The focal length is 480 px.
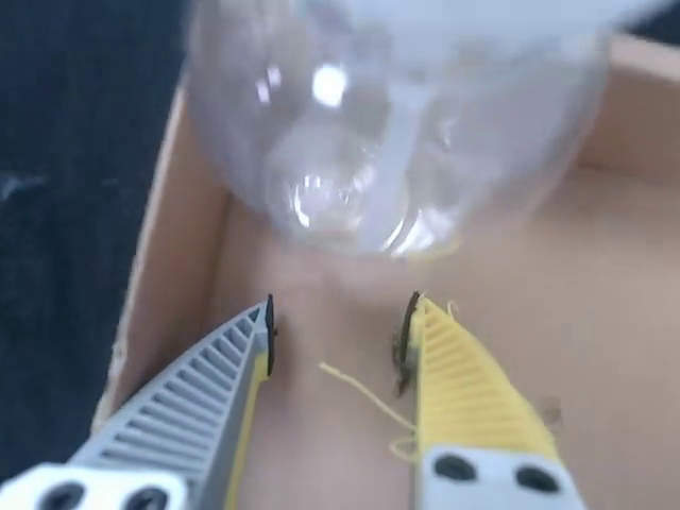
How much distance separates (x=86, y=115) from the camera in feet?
0.440

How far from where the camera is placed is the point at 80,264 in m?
0.132

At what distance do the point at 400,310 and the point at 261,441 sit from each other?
52mm

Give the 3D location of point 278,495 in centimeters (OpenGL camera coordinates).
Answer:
(-1.3, -6.7, -13.1)

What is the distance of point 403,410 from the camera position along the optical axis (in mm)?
132

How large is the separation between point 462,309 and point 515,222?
2.8cm

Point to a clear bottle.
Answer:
(393, 128)

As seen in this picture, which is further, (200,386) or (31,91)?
(31,91)

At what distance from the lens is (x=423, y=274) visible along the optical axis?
0.133 meters

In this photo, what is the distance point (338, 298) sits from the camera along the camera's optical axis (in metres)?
0.133

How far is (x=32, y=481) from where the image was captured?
0.070 meters

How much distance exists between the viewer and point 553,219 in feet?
0.440

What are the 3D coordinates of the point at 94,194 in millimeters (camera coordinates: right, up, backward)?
(-64, 15, -133)

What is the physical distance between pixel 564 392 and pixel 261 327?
0.085m

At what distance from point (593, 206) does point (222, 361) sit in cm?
10.7

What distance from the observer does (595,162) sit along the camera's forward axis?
0.132 meters

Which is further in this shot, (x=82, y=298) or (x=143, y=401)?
(x=82, y=298)

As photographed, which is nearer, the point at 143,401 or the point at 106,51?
the point at 143,401
